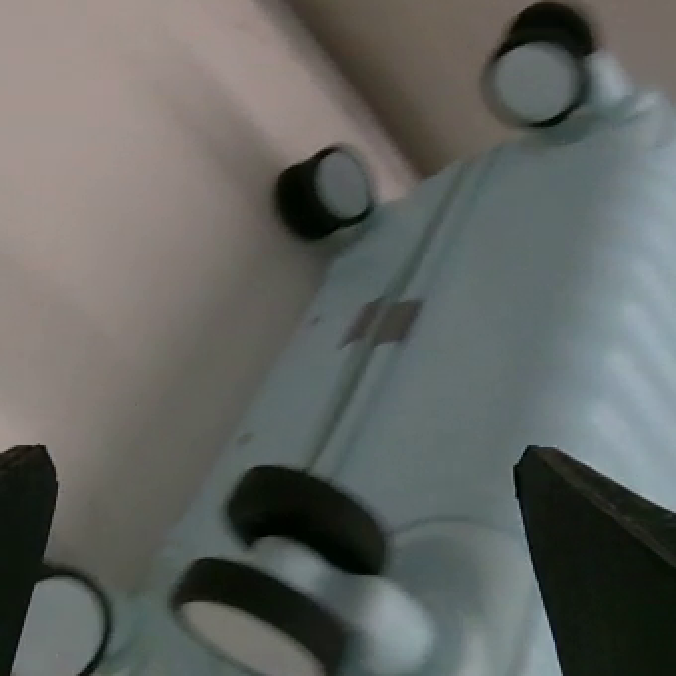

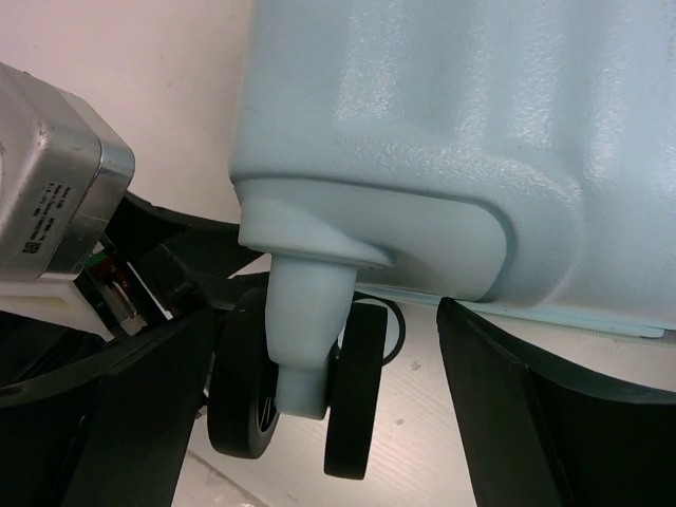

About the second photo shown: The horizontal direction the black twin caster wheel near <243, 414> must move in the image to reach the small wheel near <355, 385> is right.
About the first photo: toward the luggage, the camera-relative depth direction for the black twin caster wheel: closer
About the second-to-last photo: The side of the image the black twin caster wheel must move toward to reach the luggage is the left.
